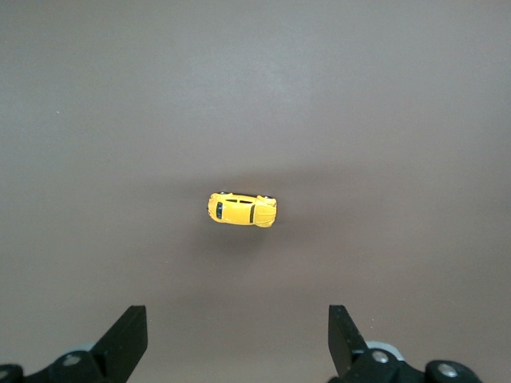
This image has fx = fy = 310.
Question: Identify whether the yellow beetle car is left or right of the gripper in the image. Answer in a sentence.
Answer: The yellow beetle car is positioned to the gripper's left.

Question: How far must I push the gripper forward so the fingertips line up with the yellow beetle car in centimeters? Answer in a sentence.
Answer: The forward offset of the yellow beetle car from the gripper's fingertips along the gripper's pointing direction is 29.9 centimetres.

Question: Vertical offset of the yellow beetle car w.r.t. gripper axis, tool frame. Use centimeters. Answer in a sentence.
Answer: In the wrist camera image, the vertical offset of the yellow beetle car from the gripper's pointing line is 1.7 centimetres up.

